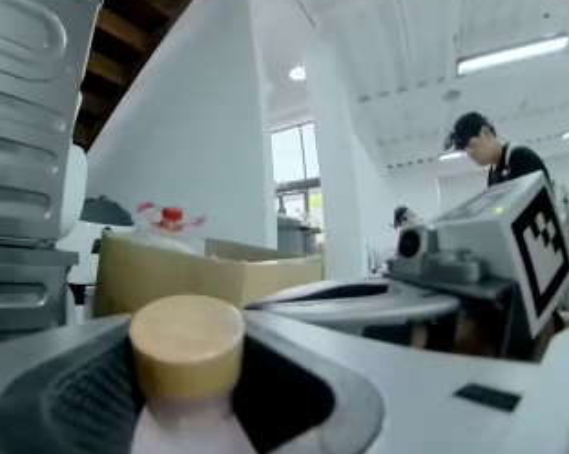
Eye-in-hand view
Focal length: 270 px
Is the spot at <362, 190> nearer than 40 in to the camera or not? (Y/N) N
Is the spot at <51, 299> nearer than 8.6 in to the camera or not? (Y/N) N
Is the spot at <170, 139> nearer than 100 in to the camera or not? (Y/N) Y
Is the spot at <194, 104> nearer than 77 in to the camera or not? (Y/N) Y
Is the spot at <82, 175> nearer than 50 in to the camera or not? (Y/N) Y
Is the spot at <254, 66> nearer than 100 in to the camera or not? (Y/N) Y
